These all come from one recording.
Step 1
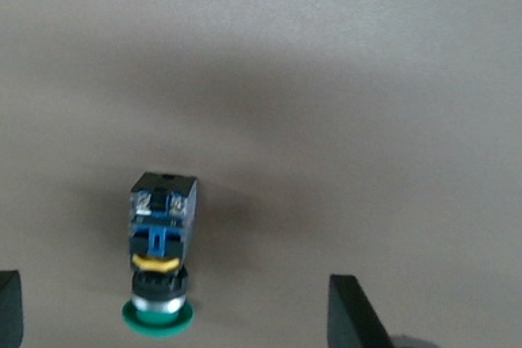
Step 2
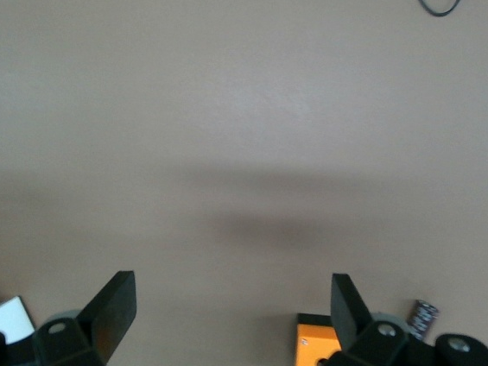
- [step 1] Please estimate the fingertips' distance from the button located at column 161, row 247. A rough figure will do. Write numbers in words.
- ninety-three millimetres
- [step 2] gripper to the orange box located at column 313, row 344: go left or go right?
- right
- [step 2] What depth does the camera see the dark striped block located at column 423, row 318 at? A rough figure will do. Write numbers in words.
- four hundred eighty-five millimetres
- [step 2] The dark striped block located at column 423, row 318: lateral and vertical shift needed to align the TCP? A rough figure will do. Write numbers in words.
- two hundred fifty-five millimetres right, two hundred nine millimetres down
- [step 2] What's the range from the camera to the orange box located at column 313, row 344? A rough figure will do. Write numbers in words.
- four hundred sixty-two millimetres
